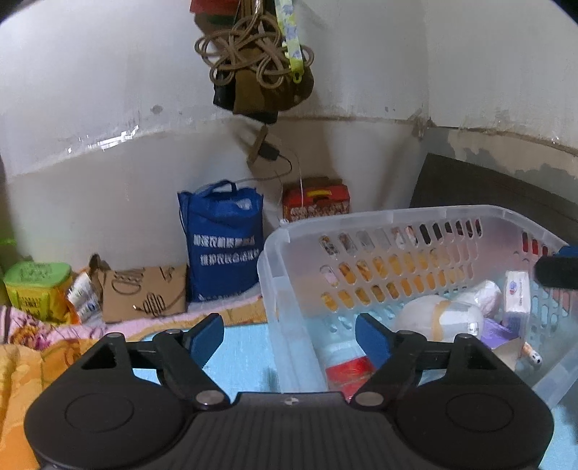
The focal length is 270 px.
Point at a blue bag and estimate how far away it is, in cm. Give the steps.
Position in the image: (224, 242)
Endpoints: (186, 244), (263, 234)
Apparent span = sqrt((263 - 186)**2 + (244 - 234)**2) = 78 px
Actual span ~ 24.7 cm
Distance from the camera = focal length * actual span / apparent span = 270 * 24.7 / 78 = 85.5 cm
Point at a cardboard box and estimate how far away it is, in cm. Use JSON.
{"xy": [145, 293], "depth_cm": 80.0}
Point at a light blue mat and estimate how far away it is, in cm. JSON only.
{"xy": [246, 362], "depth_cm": 24.9}
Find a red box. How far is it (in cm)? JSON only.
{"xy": [316, 203], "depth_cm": 98.7}
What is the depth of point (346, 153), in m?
1.00
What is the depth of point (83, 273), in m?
0.73
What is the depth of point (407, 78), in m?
0.94
